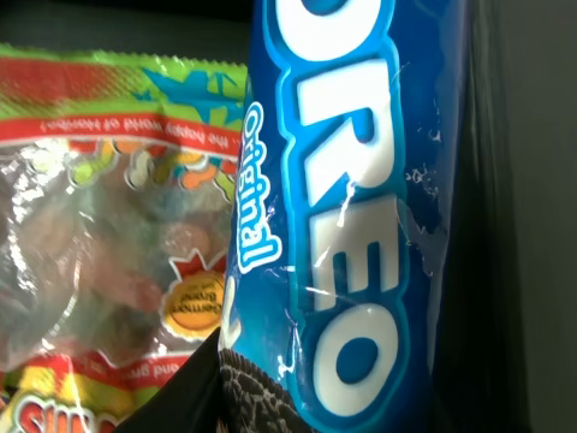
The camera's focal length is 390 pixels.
i need the depth for point (x=41, y=356)
Report lengths in inches.
4.4
i need the depth for point (x=299, y=220)
Report lengths in inches.
2.5
i need the depth for point (x=570, y=17)
Report lengths in inches.
7.6
i need the depth for point (x=244, y=377)
Report lengths in inches.
2.6
i need the depth for point (x=255, y=200)
Report lengths in inches.
2.7
i need the depth for point (x=257, y=168)
Report lengths in inches.
2.7
How much distance lies between point (x=257, y=168) and point (x=523, y=257), point to point in inches?
6.3
